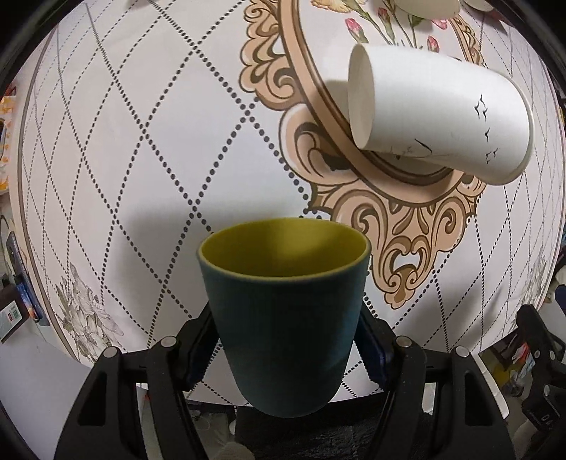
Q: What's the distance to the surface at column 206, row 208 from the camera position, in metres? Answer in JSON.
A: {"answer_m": 0.121}
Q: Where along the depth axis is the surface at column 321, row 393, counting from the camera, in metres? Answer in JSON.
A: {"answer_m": 0.084}
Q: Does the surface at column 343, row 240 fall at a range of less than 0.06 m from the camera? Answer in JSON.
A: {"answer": false}
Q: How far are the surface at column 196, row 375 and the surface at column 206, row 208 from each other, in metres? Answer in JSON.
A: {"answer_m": 0.090}
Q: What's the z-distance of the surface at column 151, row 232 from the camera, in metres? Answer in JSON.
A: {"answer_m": 0.125}
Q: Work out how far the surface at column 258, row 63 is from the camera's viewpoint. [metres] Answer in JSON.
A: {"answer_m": 0.094}
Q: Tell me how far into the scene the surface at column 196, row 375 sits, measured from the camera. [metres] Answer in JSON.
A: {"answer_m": 0.066}
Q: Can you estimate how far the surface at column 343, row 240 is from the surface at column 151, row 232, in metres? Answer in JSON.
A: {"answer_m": 0.118}
